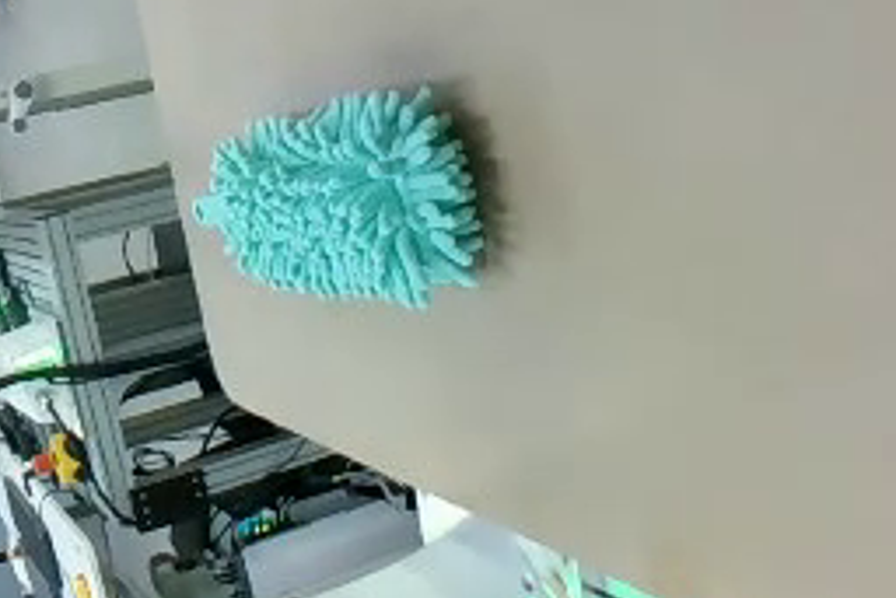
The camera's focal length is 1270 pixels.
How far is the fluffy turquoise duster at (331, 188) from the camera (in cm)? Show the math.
Physical span ≈ 10.3 cm
Edges: (319, 111), (349, 293)
Span in pixels = √((349 - 319)² + (293 - 111)²) = 184 px
Depth = focal length · physical span / span in pixels = 1270 · 10.3 / 184 = 71.1 cm
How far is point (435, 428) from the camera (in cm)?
73.9
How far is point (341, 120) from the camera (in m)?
0.677
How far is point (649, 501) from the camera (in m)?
0.566
